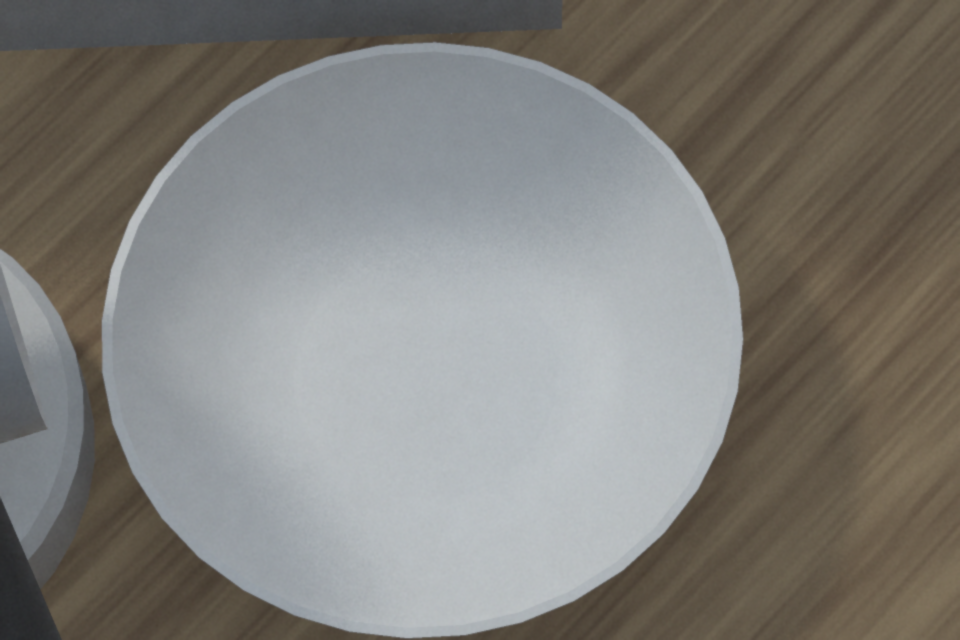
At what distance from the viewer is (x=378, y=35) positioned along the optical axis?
42.70 inches

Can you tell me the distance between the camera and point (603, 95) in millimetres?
1031

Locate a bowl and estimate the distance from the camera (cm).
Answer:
[421, 340], 104.1 cm

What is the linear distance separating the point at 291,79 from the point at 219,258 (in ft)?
0.190

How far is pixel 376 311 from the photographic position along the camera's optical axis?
3.429 ft

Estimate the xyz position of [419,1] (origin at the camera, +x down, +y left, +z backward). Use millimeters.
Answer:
(-98, 19, -1064)

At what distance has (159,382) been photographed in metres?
1.017

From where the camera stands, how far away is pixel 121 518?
3.366 feet

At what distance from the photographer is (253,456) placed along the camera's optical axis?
1.024 m

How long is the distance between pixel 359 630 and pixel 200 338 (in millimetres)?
114

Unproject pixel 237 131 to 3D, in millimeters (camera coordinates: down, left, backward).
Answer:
(-56, 73, -1034)

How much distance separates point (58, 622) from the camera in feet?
3.327

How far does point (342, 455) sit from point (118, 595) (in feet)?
0.256

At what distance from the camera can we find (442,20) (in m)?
1.077

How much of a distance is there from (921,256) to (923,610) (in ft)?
0.370
